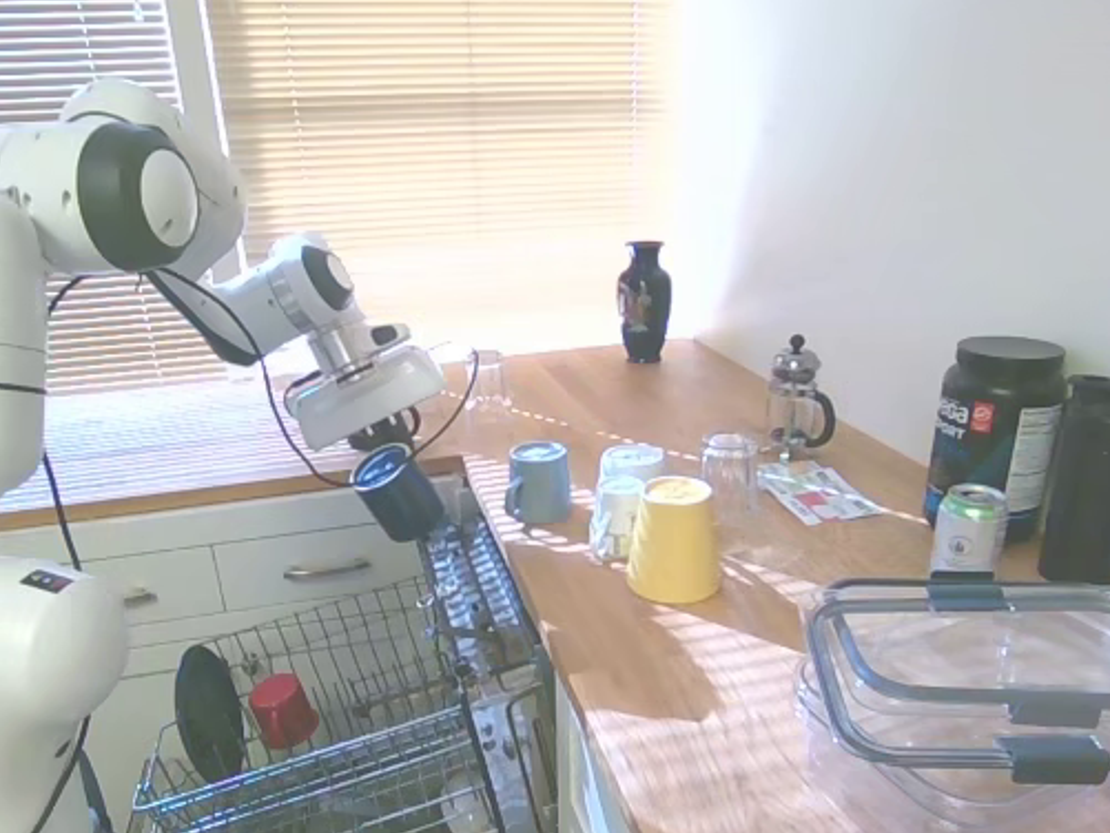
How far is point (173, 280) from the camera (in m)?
0.851
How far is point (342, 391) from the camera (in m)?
1.113
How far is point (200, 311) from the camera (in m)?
0.930
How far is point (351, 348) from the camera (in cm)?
107.9
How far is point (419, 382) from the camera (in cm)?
110.1
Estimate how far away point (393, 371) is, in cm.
110.5
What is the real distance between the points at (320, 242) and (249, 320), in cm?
15.7
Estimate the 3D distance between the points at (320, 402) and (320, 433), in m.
0.040
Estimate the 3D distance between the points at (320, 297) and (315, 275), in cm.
2.5
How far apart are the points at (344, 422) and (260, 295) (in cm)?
20.0
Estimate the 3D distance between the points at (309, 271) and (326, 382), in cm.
17.2
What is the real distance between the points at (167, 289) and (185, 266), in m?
0.057
